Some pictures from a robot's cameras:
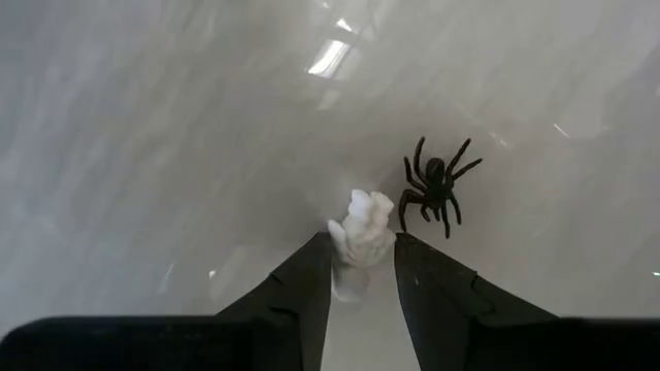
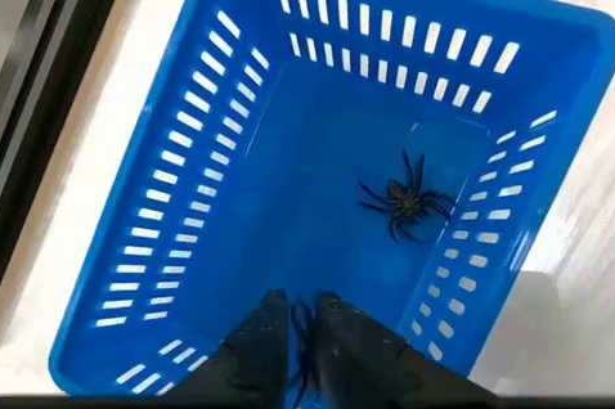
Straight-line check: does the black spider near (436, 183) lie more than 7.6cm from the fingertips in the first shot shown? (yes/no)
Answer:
no
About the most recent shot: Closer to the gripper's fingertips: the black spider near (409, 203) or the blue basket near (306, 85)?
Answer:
the black spider
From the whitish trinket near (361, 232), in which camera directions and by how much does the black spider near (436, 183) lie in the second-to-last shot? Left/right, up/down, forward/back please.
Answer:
right by 2.5cm, up by 1.5cm and forward by 0.7cm
